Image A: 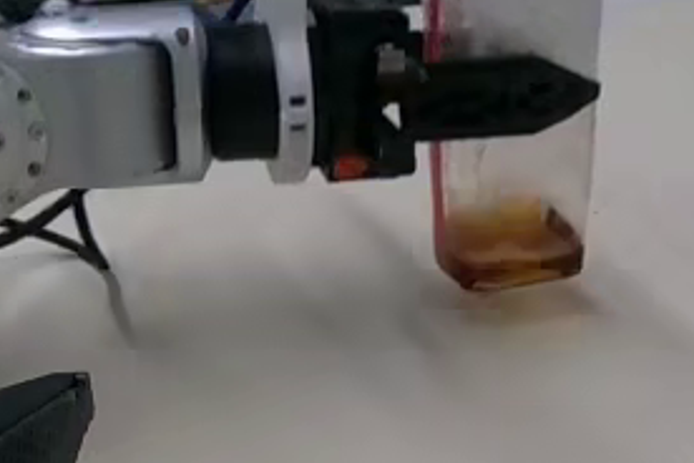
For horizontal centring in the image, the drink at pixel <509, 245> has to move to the left.
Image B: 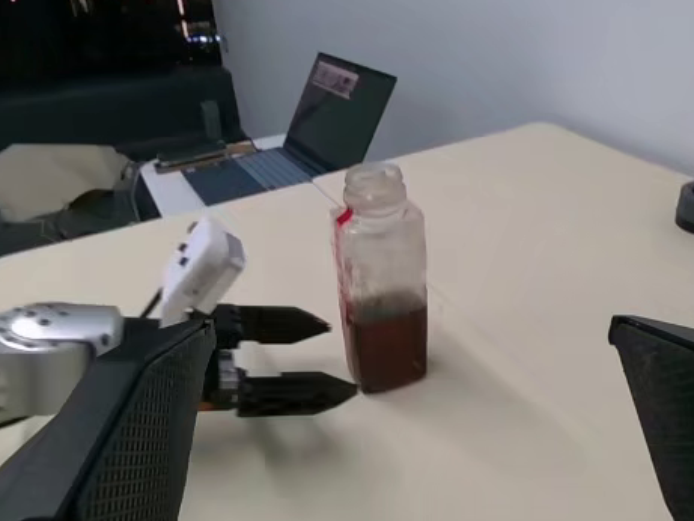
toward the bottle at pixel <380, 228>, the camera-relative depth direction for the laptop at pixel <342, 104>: closer
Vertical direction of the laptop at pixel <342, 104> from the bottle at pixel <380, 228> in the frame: up
